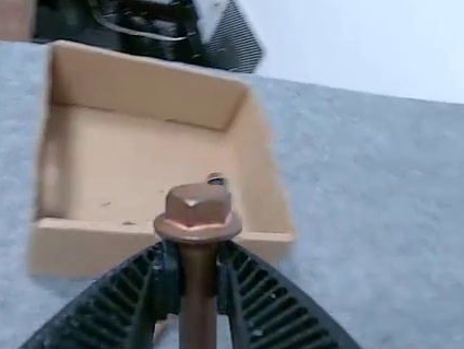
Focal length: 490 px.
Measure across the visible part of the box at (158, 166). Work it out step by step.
Physical span ≈ 21.3 cm
Edge pixels: (37, 156), (276, 177)
Span in pixels = √((276 - 37)² + (177 - 156)²) = 240 px
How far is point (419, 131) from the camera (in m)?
0.67
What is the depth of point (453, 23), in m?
0.73
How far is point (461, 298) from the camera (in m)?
0.47
